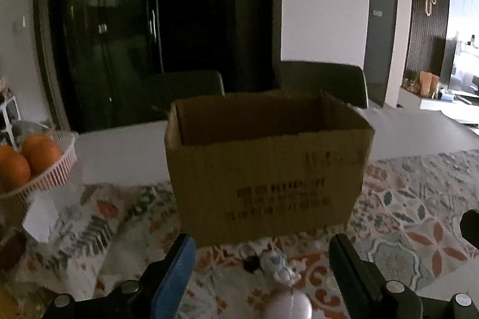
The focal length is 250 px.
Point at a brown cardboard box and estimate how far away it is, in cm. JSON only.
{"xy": [256, 166], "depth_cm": 25.3}
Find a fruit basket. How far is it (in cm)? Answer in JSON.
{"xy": [52, 173], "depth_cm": 34.0}
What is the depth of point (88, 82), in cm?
129.9
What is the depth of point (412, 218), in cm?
35.3
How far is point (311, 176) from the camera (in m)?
0.279
